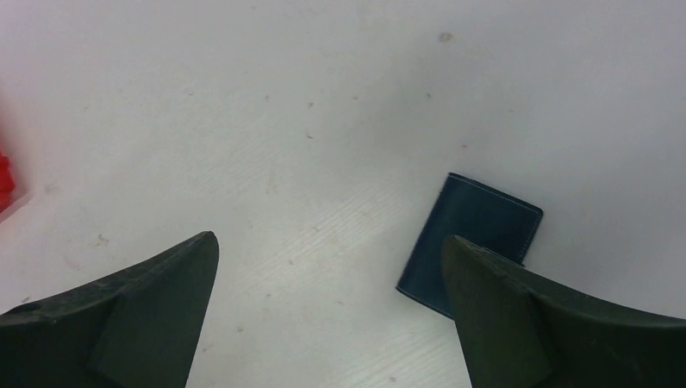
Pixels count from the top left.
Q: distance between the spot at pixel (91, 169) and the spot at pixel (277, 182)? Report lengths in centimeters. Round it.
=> 22cm.
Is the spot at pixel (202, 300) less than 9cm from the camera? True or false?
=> False.
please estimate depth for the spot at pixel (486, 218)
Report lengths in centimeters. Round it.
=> 29cm.
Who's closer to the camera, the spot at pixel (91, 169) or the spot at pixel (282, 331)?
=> The spot at pixel (282, 331).
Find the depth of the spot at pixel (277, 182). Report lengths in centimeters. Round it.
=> 35cm.
